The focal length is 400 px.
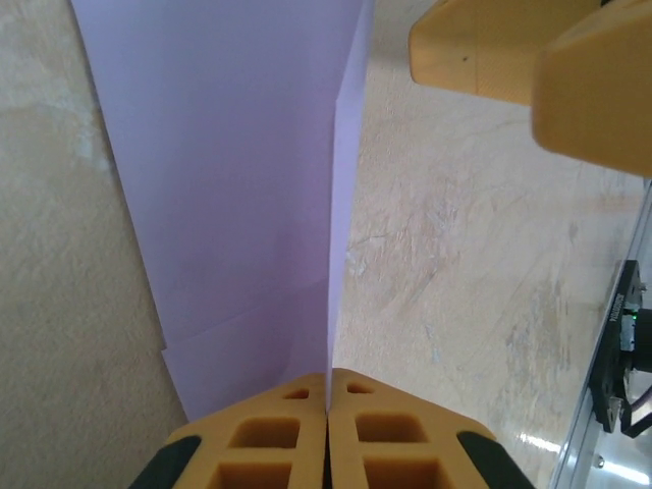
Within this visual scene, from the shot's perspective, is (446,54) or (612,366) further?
(612,366)

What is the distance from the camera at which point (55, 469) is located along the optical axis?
0.075m

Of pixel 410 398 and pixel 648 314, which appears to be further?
pixel 648 314

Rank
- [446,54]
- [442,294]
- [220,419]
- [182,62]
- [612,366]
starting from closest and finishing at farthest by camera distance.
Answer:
[220,419], [182,62], [446,54], [442,294], [612,366]

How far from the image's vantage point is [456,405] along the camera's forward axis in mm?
183

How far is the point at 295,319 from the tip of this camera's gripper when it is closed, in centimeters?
2.5

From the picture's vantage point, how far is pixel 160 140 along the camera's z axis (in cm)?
9.0

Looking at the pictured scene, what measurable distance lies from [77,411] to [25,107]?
59mm

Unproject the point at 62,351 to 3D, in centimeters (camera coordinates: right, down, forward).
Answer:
(-5.0, 2.1, 7.6)

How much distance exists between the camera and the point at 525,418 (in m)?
0.241

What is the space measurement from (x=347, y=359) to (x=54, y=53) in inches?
4.38

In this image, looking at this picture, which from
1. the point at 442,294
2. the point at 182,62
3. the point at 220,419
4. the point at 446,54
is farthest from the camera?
the point at 442,294

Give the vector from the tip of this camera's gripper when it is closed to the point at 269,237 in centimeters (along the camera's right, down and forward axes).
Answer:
(-1.5, -3.5, 1.6)

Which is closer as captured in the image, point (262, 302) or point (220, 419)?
point (220, 419)

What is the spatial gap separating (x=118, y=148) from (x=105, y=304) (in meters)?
0.033

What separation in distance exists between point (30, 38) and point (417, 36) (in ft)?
0.303

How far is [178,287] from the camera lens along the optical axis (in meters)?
0.093

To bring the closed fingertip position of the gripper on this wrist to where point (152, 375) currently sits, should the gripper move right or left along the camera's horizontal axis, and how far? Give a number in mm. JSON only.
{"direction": "left", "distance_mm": 39}

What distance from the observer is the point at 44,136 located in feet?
0.243

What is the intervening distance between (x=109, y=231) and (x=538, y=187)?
25.7 centimetres

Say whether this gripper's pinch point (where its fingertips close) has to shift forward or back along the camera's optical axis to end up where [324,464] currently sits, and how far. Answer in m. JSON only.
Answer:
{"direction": "back", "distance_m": 0.035}

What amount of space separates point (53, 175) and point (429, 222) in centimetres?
13.3

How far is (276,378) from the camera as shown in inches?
4.27

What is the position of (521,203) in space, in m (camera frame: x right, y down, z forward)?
(0.119, -0.023, 0.236)

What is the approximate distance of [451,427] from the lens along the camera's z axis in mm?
64

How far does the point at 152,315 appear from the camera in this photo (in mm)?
88

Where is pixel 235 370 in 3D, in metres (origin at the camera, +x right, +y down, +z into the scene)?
(-0.022, 0.033, 0.102)
